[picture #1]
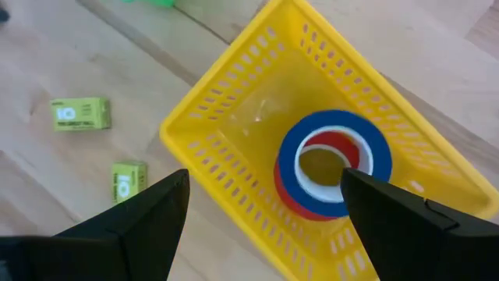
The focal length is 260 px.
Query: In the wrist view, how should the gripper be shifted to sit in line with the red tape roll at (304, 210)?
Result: 0.025m to the right and 0.043m down to line up with the red tape roll at (304, 210).
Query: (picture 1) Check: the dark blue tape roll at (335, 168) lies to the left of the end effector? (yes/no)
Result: no
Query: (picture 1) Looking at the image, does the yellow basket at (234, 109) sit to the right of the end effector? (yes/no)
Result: no
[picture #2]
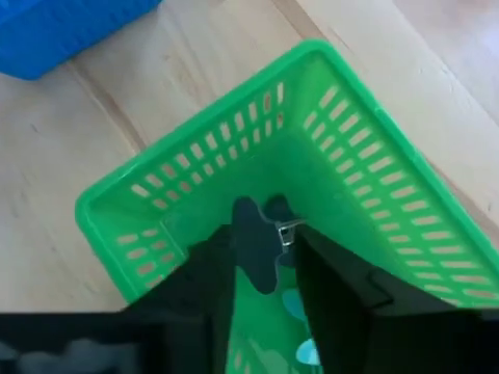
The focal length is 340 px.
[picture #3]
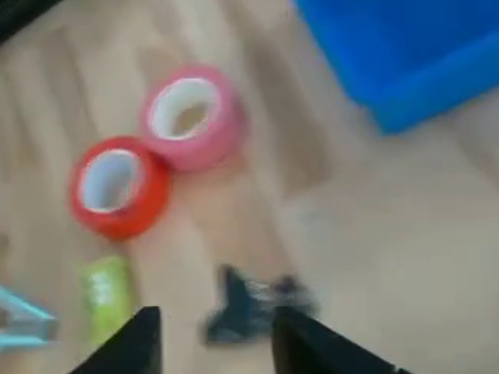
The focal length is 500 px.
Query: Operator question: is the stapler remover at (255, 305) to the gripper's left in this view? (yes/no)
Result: no
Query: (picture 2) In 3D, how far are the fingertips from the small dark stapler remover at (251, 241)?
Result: I estimate 0.020m.
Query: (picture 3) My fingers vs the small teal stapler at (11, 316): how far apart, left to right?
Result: Just about 0.119m to the left.
